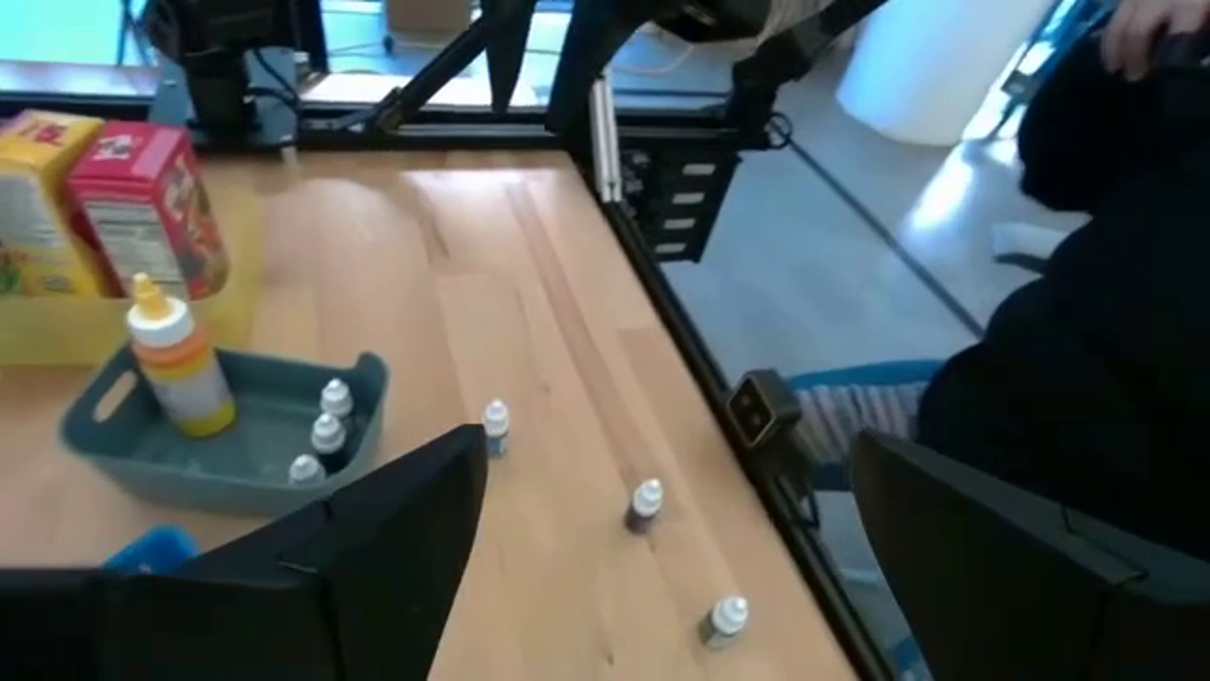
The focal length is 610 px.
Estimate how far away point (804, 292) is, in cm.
201.4
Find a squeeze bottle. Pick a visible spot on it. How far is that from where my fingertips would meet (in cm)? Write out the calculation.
Where the fingertips would meet: at (667, 453), depth ≈ 11.0 cm
Squeeze bottle: at (176, 356), depth ≈ 34.2 cm
Ahead = object depth − fingertip depth = 34.2 − 11.0 = 23.2 cm
Right of the fingertips ≈ -25.5 cm
Down from the fingertips ≈ -1.3 cm
Distance = √(ahead² + right² + down²) = √(23.2² + (-25.5)² + (-1.3)²) = 34.5 cm
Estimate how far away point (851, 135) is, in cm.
300.1
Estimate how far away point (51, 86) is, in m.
0.595
